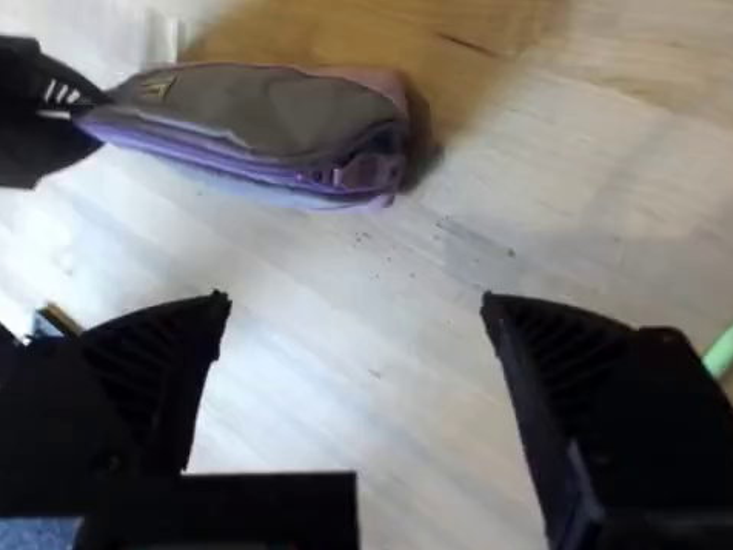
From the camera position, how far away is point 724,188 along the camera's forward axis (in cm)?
25.9

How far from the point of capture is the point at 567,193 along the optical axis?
29.4 cm

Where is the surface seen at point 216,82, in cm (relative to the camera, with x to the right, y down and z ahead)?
(-8.6, -11.0, 31.9)

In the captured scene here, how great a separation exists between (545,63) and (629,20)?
4.0 centimetres

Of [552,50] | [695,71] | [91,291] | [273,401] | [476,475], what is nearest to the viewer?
[695,71]

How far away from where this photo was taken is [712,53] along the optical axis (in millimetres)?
249

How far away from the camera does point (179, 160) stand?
29.9cm

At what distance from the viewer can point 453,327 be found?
0.35 meters

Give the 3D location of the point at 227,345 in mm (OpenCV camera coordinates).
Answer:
(-114, 58, 457)

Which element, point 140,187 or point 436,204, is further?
point 140,187

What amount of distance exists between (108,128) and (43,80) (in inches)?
2.04

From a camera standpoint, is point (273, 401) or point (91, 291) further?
point (91, 291)

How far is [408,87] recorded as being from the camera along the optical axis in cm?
32.4

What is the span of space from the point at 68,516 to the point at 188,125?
227 mm

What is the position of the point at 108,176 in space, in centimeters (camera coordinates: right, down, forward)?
(-22.7, -8.7, 48.8)

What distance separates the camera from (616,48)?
266 millimetres

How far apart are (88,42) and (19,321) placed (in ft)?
1.12

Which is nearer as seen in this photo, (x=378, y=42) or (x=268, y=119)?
(x=268, y=119)

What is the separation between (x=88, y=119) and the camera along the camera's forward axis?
0.33 meters

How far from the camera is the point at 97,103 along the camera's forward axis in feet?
1.11

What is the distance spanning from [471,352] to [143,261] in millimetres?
303

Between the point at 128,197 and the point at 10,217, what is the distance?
0.686 feet

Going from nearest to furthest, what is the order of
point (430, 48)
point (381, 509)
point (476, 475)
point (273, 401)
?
point (430, 48) → point (476, 475) → point (381, 509) → point (273, 401)
